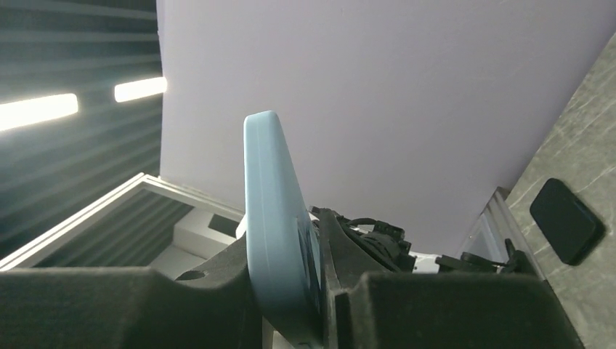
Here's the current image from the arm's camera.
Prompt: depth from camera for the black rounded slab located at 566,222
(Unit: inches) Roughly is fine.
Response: 18 inches.

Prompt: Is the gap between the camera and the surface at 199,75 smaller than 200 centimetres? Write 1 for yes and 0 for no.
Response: 1

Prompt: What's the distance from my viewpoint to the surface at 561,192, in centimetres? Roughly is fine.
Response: 49 centimetres.

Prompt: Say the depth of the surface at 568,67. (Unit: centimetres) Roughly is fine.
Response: 58 centimetres.

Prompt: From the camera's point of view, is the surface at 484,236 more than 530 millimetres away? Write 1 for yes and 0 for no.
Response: 1

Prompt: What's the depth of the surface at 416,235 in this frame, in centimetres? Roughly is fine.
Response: 82 centimetres.

